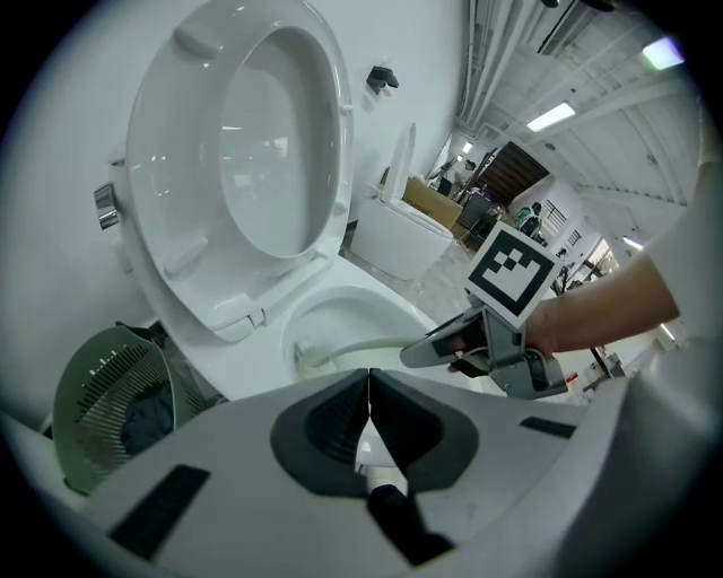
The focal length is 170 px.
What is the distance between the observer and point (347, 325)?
1.530 ft

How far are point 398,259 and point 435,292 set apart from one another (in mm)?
467

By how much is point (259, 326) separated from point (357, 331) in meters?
0.282

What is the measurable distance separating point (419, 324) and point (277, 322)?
11.94 inches

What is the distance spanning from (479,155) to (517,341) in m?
5.471

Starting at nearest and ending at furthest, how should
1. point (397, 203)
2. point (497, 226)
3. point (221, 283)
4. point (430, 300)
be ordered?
point (497, 226) < point (221, 283) < point (397, 203) < point (430, 300)

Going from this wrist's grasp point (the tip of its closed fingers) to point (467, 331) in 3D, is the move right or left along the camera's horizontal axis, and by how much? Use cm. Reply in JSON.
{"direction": "right", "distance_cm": 9.0}

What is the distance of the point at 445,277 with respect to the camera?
5.545ft

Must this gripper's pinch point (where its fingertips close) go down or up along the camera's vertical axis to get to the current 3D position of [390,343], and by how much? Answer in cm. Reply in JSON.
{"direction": "down", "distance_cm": 2.8}

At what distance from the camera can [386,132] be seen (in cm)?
102.4

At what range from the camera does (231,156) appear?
13.0cm

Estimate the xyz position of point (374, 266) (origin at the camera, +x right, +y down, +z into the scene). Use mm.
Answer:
(67, -148, 1262)

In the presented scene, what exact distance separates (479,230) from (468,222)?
310 millimetres

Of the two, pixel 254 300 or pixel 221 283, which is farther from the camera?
pixel 254 300

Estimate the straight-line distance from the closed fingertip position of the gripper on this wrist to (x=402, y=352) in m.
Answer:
0.107

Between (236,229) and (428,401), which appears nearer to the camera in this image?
(428,401)

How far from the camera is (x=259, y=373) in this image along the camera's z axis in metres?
0.188

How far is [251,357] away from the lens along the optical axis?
0.644 ft

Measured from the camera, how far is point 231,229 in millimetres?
138

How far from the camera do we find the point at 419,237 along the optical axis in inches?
40.66

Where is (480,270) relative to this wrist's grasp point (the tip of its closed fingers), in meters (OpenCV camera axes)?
(0.089, -0.067, 0.018)

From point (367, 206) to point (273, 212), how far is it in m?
0.910

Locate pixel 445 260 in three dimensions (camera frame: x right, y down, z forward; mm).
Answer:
(1038, -345, 2085)

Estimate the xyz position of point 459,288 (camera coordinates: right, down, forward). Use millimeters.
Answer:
(959, 17, 1624)

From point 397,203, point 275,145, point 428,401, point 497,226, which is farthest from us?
point 397,203

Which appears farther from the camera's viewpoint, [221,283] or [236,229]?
[221,283]

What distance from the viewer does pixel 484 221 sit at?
10.542 feet
